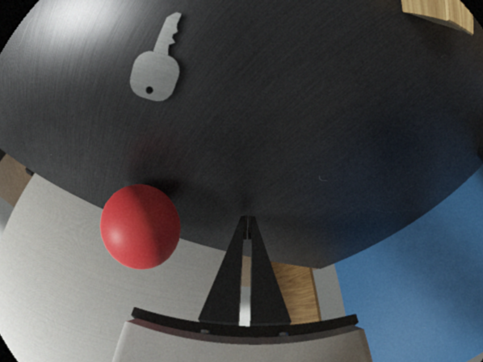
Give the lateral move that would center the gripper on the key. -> Left 0.037 meters
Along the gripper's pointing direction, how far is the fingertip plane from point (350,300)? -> 0.045 meters
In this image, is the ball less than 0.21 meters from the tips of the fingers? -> Yes
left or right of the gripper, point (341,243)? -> Right
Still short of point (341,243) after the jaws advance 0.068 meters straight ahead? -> No
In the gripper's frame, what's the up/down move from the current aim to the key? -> Up 0.112 meters
